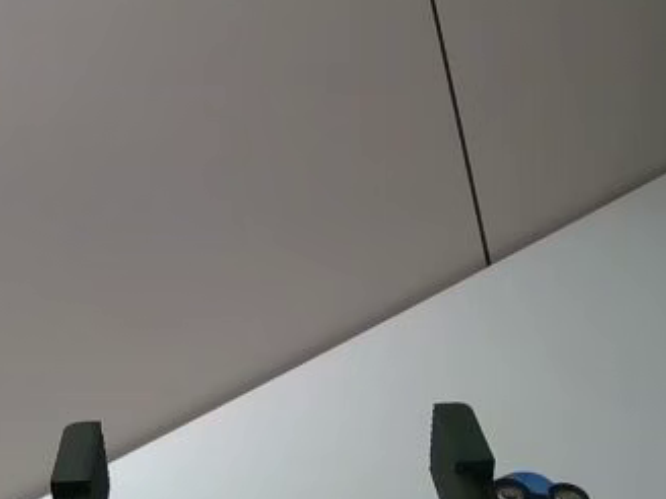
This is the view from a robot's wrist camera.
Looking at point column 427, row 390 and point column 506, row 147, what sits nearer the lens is point column 427, row 390.
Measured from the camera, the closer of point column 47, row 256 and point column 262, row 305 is point column 47, row 256.
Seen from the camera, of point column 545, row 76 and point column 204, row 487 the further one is point column 545, row 76.
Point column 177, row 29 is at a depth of 52.8cm.
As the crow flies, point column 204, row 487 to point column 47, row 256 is 18.4cm.
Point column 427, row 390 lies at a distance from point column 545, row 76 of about 30.0cm.
